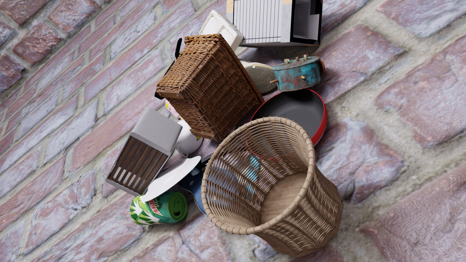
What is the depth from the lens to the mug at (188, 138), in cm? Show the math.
Opposite edges: (177, 122), (201, 144)
Actual size across the line of sight: about 9.9 cm
Apparent size = sqrt((201 - 177)^2 + (144 - 122)^2) = 33 px
Focal length: about 330 px
Distance = focal length * actual size / apparent size = 330 * 9.9 / 33 = 99.0 cm
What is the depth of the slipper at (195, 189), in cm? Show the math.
Opposite edges: (234, 174), (201, 211)
Actual size across the line of sight: about 12.7 cm
Apparent size = sqrt((234 - 201)^2 + (211 - 174)^2) = 50 px
Distance = focal length * actual size / apparent size = 330 * 12.7 / 50 = 83.8 cm
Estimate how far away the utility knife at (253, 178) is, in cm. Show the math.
Opposite edges: (255, 156), (249, 193)
Actual size across the line of sight: about 9.2 cm
Apparent size = sqrt((255 - 249)^2 + (193 - 156)^2) = 37 px
Distance = focal length * actual size / apparent size = 330 * 9.2 / 37 = 82.1 cm
